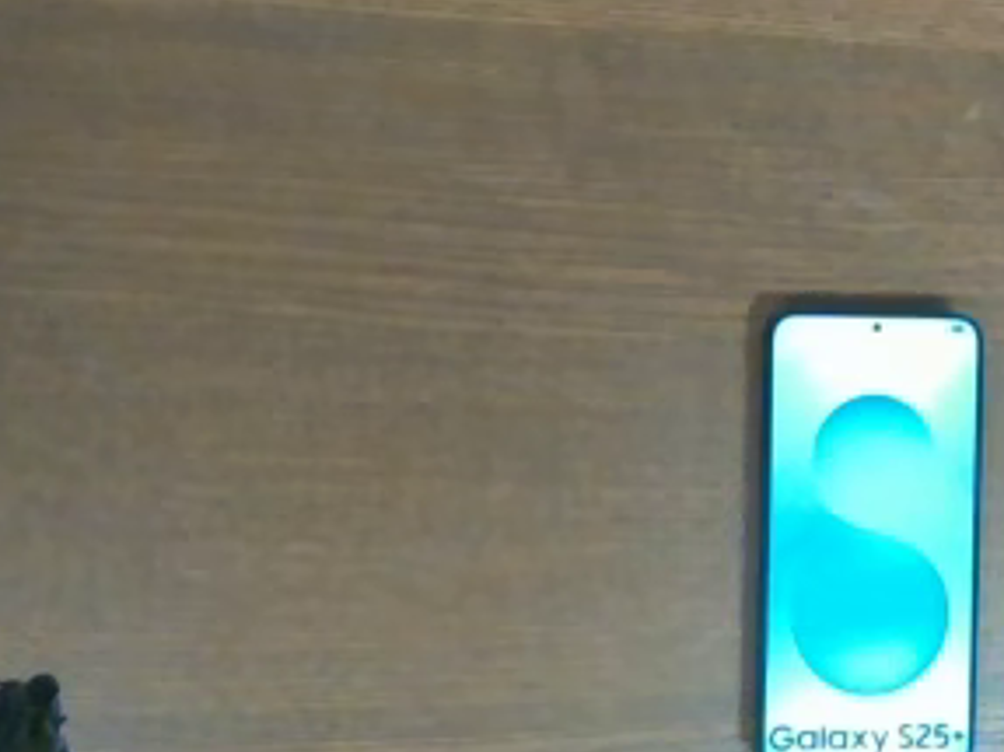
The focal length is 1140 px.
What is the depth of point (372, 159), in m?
0.380
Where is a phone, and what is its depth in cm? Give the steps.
Position in the image: (869, 571)
Edge pixels: (764, 541), (978, 546)
Size in pixels = √((978 - 764)² + (546 - 541)²) = 214 px
Real size ≈ 7.5 cm
Depth = focal length · real size / size in pixels = 1140 · 7.5 / 214 = 40.0 cm
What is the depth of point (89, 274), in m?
0.370
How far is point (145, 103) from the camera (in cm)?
37.2
